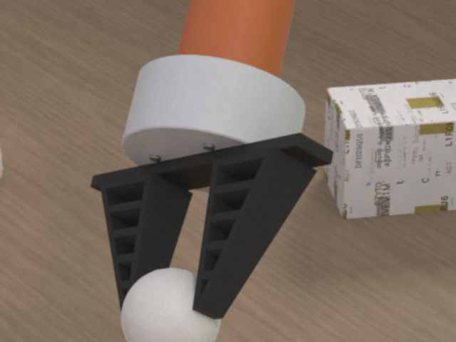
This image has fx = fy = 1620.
the surface at (236, 41) → the ball at pixel (165, 310) length - 11.7 cm.
the ball at pixel (165, 310) distance from lens - 62.8 cm.
the surface at (355, 295) distance from viewpoint - 105.3 cm.
